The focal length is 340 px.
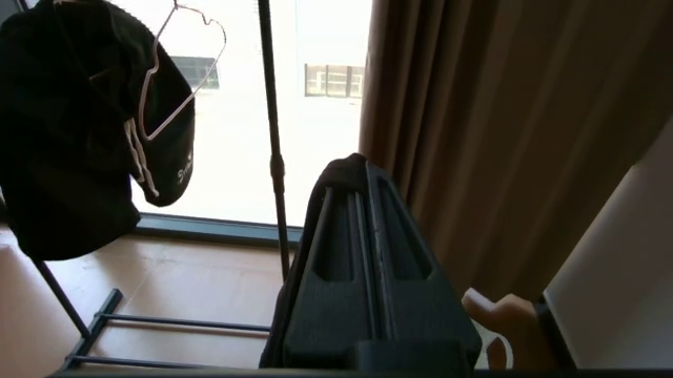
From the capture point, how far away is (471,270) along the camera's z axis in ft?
4.370

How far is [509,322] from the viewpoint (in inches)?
54.04

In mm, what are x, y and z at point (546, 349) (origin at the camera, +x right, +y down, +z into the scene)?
(801, 614, 1283)

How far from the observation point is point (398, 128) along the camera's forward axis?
1.004 m

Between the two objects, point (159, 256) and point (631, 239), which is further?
point (159, 256)

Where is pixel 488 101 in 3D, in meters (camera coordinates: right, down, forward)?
(0.435, -0.248, 0.967)

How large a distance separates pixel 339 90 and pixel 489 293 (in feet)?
3.409

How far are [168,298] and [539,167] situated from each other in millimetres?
1475

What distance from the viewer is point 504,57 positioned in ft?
3.008

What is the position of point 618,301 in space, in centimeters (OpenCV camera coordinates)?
(85.4, 34.4, 101.8)

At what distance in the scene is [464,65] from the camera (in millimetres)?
942

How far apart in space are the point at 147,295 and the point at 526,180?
1512mm

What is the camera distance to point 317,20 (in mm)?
1132

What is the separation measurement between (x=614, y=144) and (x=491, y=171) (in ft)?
1.187

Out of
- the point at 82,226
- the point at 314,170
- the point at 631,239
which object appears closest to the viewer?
the point at 82,226

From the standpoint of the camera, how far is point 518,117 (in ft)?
3.283

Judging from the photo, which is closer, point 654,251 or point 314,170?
point 654,251

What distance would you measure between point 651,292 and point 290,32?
52.26 inches

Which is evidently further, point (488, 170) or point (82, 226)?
point (488, 170)

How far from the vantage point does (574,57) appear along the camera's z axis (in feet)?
3.033

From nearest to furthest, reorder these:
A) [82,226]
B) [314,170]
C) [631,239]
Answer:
[82,226] → [631,239] → [314,170]

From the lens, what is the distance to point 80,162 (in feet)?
2.163

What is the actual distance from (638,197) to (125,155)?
137.1 centimetres
